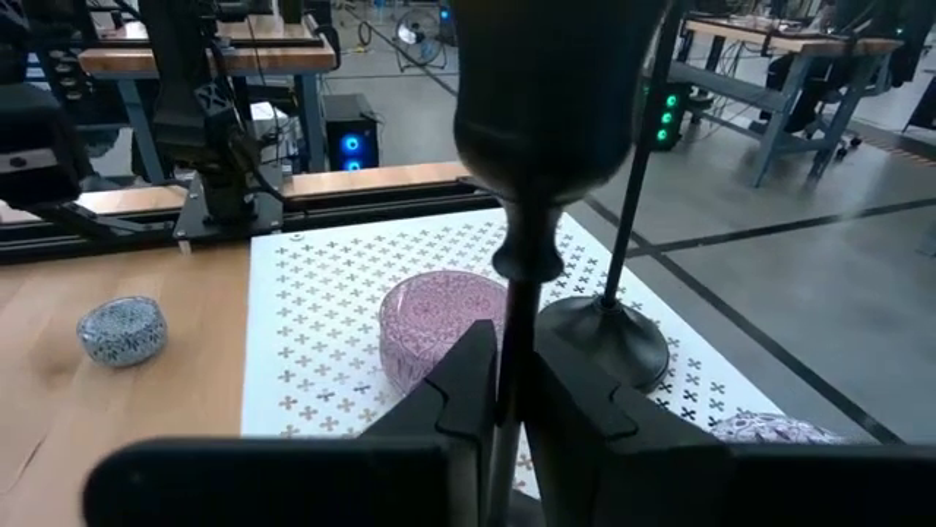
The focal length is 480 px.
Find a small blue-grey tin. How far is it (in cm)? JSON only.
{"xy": [126, 330], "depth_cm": 39.9}
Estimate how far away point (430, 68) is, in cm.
502.2
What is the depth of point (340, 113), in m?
2.17
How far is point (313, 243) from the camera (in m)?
0.31
